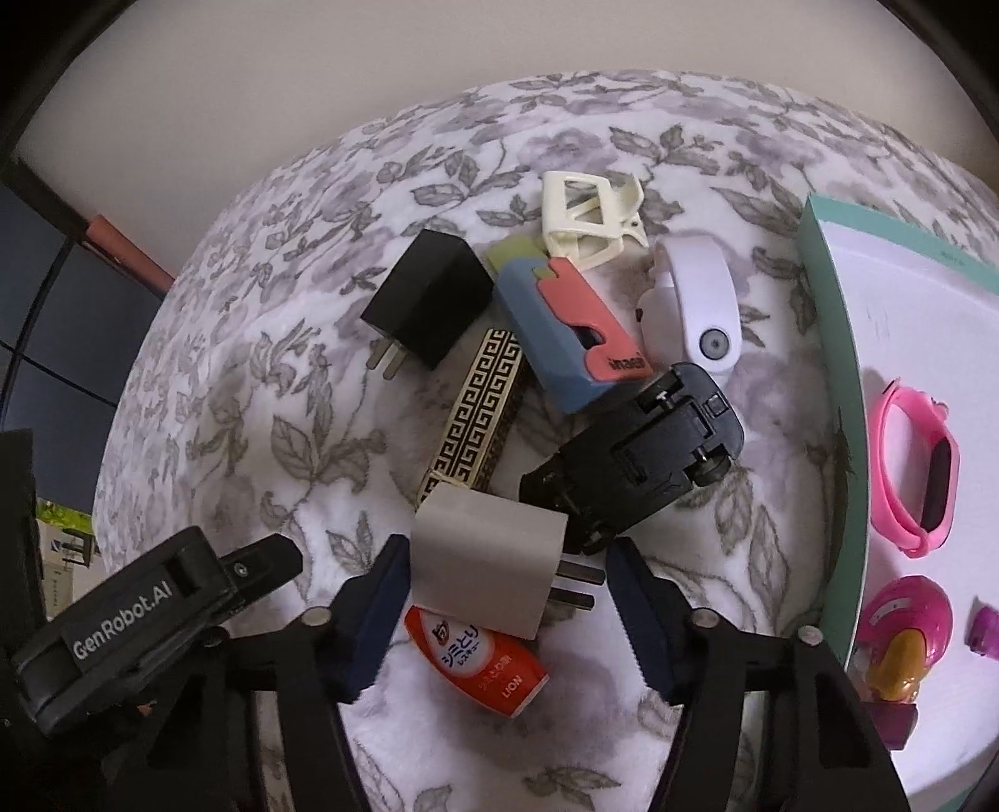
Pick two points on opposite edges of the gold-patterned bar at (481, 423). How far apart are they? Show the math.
Physical span ≈ 2.3 cm
Endpoints: (451, 411), (507, 434)
Span in the image = √((507 - 451)² + (434 - 411)²) = 61 px
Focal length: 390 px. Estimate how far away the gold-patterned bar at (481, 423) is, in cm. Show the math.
Distance from the camera = focal length × physical span / span in the image = 390 × 2.3 / 61 = 14.7 cm
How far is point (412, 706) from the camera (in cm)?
12.7
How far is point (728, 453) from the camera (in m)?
0.096
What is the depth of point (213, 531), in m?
0.198
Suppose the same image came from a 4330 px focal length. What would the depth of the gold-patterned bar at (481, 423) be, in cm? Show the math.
Distance from the camera = focal length × physical span / span in the image = 4330 × 2.3 / 61 = 163.3 cm
